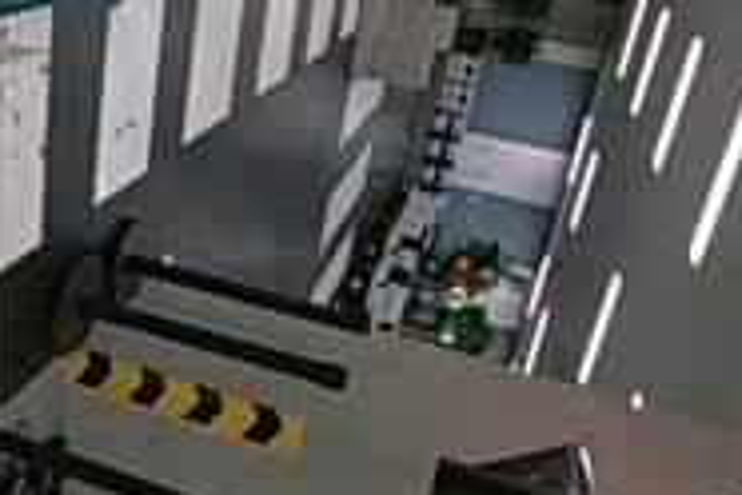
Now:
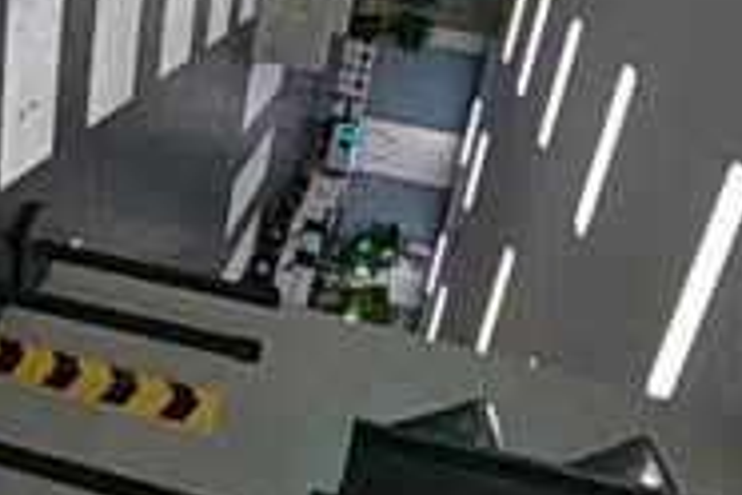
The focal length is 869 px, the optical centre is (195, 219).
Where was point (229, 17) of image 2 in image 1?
[329, 34]
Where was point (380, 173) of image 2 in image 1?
[482, 190]
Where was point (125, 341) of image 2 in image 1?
[211, 361]
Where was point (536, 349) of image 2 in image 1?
[642, 385]
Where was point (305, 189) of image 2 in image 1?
[402, 205]
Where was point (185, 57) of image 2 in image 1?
[283, 74]
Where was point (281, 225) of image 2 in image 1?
[376, 241]
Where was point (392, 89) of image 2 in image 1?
[497, 105]
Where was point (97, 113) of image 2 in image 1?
[193, 130]
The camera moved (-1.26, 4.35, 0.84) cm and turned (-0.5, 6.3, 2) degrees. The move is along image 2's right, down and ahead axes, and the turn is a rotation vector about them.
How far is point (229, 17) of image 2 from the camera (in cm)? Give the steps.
Match in image 1: (329, 34)
Lens distortion: small
Corrected for the turn = (329, 34) rotated by (0.5, -6.3, -2) degrees = (226, 25)
Shift in y = 25 - 17 = 8 px, too small to triangulate
Estimated depth: about 554.8 cm
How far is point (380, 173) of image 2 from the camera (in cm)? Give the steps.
Match in image 1: (482, 190)
Lens distortion: small
Corrected for the turn = (482, 190) rotated by (0.5, -6.3, -2) degrees = (378, 175)
Shift in x = 378 - 380 = -2 px, too small to triangulate
Estimated depth: about 1540.4 cm
